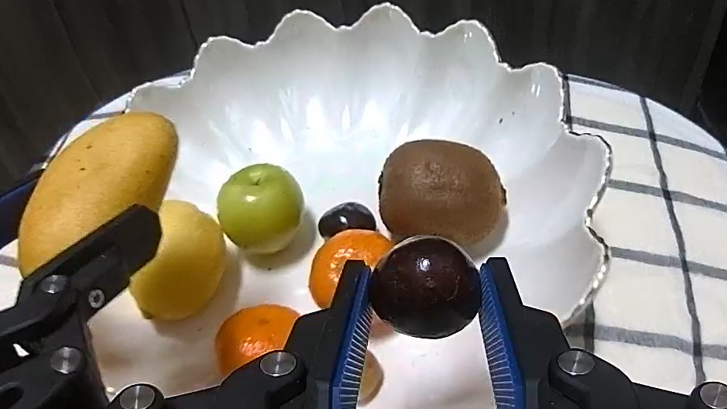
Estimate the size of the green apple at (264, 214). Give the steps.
Physical span ≈ 4.8 cm
Edge pixels: (241, 169), (282, 250)
Span in pixels = √((282 - 241)² + (250 - 169)²) = 91 px
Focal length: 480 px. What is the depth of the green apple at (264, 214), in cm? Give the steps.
Distance from the camera = focal length · physical span / span in pixels = 480 · 4.8 / 91 = 25.3 cm
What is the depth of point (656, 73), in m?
0.823
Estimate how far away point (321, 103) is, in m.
0.324
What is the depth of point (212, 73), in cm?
30.1
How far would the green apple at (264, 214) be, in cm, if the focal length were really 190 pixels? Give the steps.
Distance from the camera = focal length · physical span / span in pixels = 190 · 4.8 / 91 = 10.0 cm
